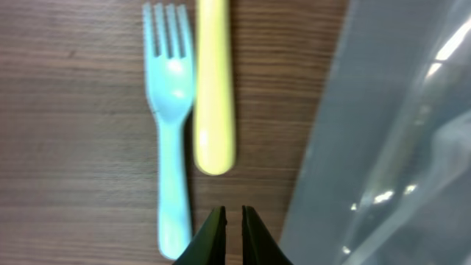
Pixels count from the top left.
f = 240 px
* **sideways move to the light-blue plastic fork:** left: 32 mm
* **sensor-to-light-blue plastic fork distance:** 119 mm
